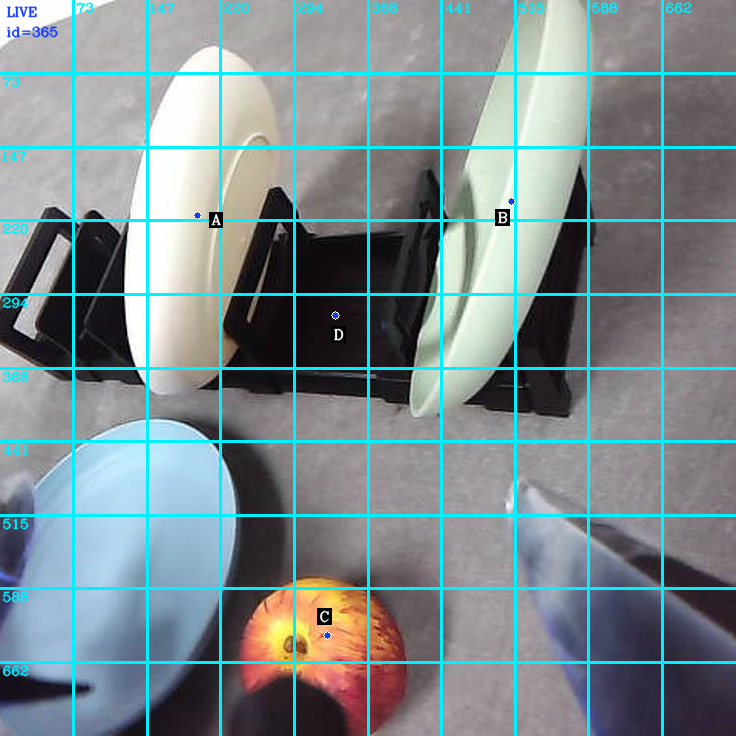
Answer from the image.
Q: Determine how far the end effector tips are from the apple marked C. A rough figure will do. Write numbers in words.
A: Seven inches.
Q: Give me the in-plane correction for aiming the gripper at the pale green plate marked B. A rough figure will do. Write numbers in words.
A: Right three inches / up two inches.
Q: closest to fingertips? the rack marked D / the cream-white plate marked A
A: The cream-white plate.
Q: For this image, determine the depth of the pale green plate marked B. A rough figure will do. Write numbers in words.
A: Nine inches.
